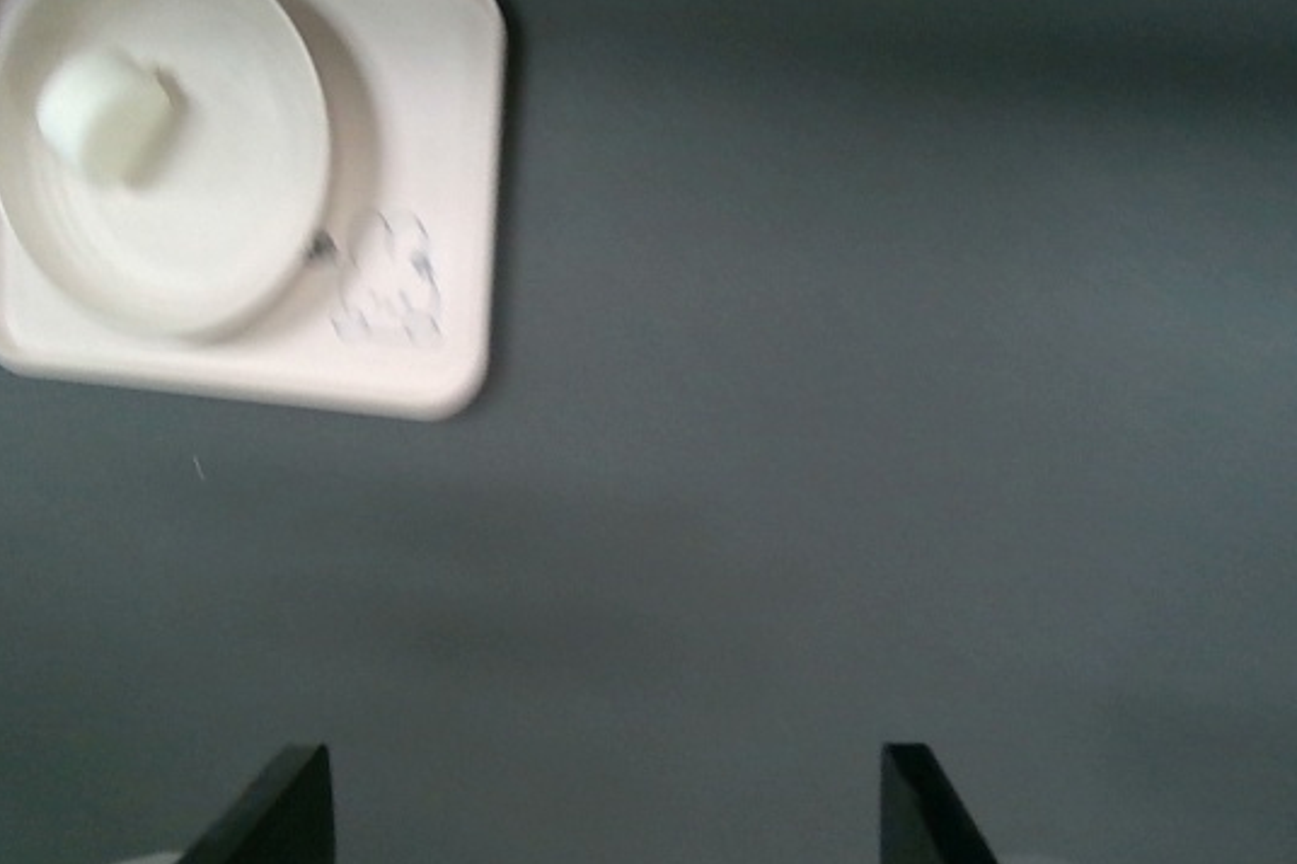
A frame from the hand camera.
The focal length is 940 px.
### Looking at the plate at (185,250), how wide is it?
19.1 centimetres

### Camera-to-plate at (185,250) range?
50.6 centimetres

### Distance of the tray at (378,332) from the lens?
49.3 centimetres

